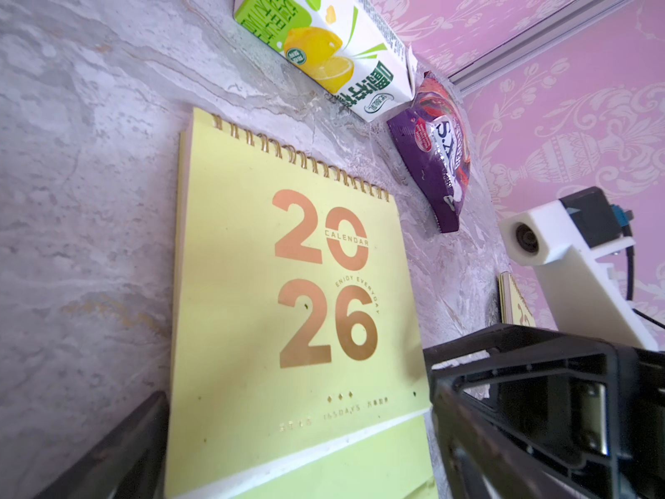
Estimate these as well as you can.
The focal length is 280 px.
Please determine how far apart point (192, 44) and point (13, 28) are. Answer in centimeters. My estimate is 6.9 cm.
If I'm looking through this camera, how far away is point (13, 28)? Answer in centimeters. Maybe 8.2 cm.
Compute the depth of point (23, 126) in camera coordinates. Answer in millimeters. Close to 80 mm.
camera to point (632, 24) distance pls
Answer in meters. I'd say 0.475 m.
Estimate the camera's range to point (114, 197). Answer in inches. Point (114, 197) sits about 3.8 in away.
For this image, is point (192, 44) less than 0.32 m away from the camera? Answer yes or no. Yes.
